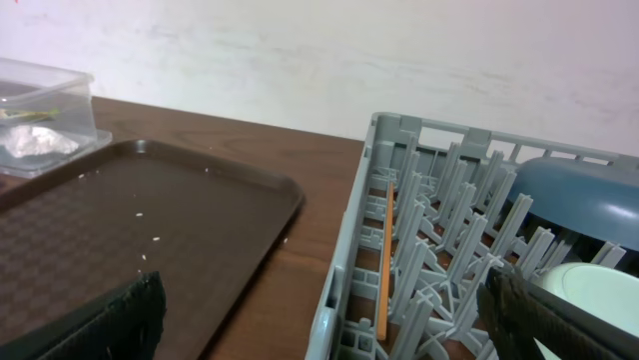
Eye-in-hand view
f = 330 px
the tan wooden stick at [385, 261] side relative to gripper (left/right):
Right.
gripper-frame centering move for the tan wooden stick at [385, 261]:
6.6 cm right and 13.3 cm down.
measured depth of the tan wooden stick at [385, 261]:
31.6 cm.
